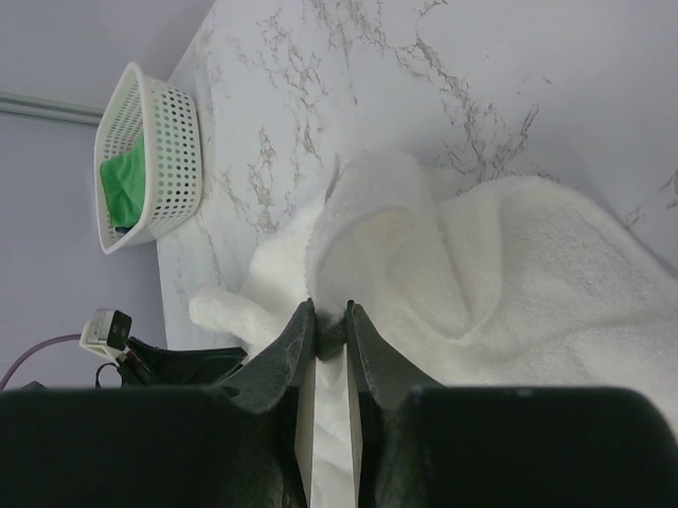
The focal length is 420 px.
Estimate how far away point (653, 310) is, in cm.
19.7
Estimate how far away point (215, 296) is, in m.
0.393
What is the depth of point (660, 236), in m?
0.194
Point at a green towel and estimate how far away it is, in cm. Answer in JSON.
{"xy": [123, 171], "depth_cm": 75.8}
